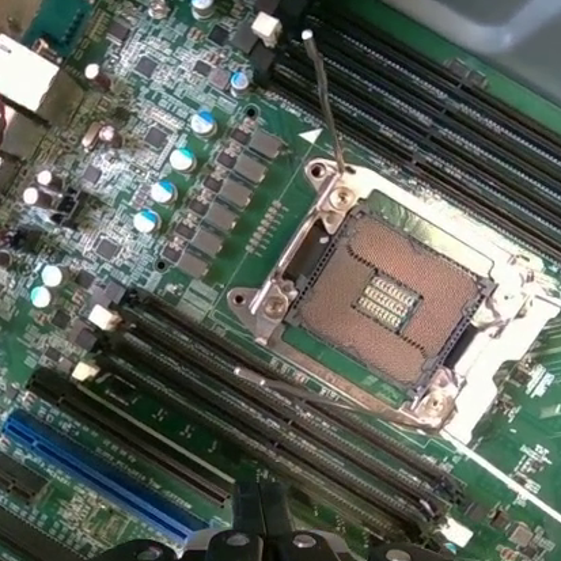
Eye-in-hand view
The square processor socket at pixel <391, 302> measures 2 inches across.
